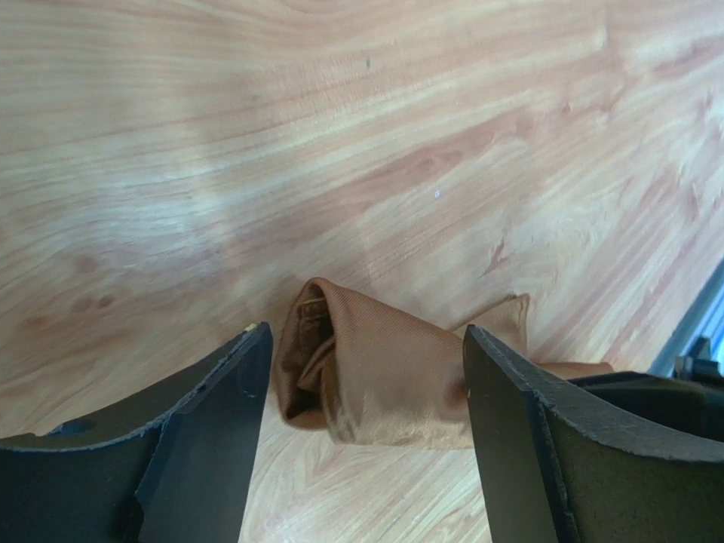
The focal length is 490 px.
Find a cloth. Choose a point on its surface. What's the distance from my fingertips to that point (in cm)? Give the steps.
Where the fingertips would meet: pixel (367, 338), depth ≈ 14.9 cm
Cloth: pixel (367, 364), depth ≈ 17.1 cm
Ahead = object depth − fingertip depth = 17.1 − 14.9 = 2.2 cm
Right of the fingertips ≈ 0.0 cm
Down from the fingertips ≈ 1.2 cm
Total distance = √(ahead² + right² + down²) = √(2.2² + 0.0² + 1.2²) = 2.5 cm
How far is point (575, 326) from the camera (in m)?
0.34
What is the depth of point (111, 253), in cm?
13.4
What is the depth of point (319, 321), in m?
0.18
